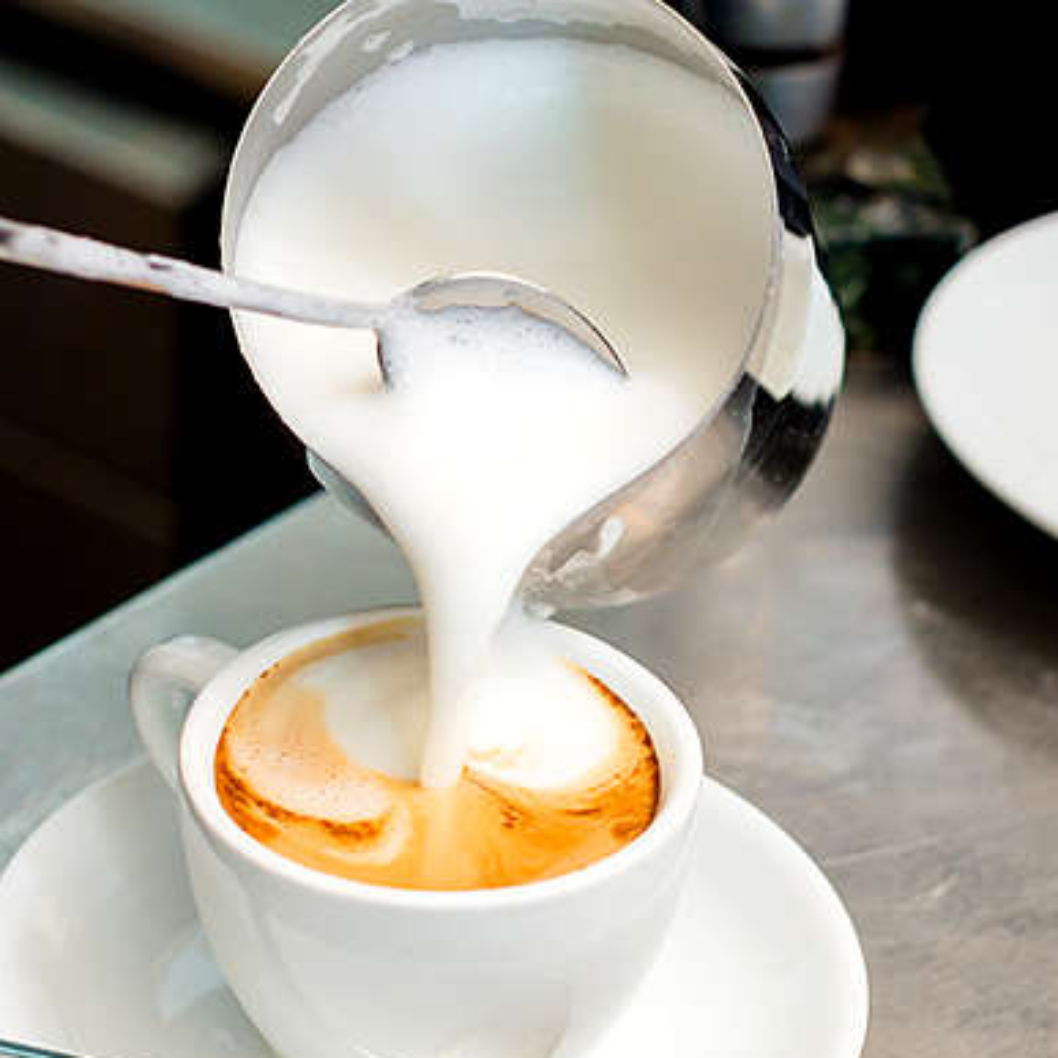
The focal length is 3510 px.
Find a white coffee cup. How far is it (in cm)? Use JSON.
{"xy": [416, 947], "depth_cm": 48.1}
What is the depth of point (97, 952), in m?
0.529
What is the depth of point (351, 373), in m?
0.531
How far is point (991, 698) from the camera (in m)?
0.637
